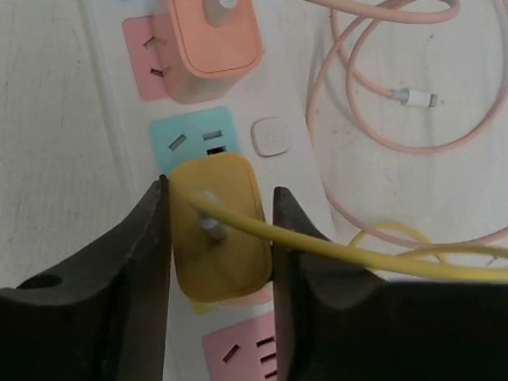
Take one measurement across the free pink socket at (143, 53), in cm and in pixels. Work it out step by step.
Physical size ~ 3.3 cm
Edges: (136, 18), (154, 99)
Size in the image = sqrt((154 - 136)**2 + (99 - 18)**2) = 83 px
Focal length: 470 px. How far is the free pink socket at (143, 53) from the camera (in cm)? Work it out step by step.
Depth = focal length * physical size / size in the image = 470 * 3.3 / 83 = 18.7 cm
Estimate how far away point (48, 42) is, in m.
0.203
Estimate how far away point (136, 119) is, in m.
0.180
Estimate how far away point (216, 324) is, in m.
0.176
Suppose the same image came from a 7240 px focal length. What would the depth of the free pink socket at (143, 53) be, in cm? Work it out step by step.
Depth = focal length * physical size / size in the image = 7240 * 3.3 / 83 = 287.9 cm
